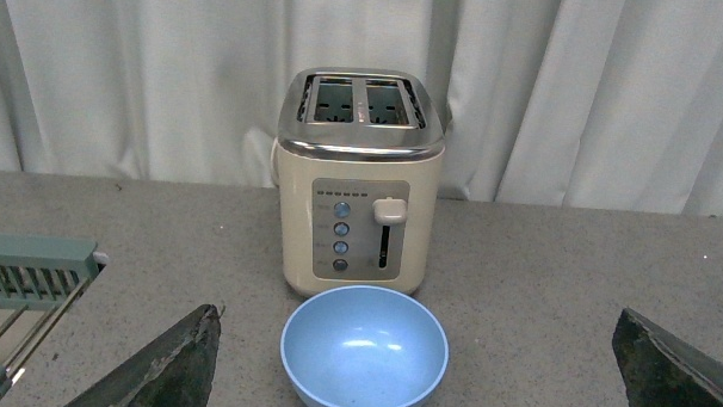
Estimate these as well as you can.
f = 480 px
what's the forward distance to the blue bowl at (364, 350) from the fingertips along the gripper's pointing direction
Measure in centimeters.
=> approximately 25.2 cm
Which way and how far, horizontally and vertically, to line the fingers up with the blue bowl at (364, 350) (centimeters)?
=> left: 1.3 cm, down: 24.9 cm
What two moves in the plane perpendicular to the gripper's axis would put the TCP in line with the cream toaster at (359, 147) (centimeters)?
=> left: 1.7 cm, down: 6.9 cm
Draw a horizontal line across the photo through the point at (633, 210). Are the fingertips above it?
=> no
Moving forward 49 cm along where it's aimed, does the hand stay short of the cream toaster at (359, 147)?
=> no
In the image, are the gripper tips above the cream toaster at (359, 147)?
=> no
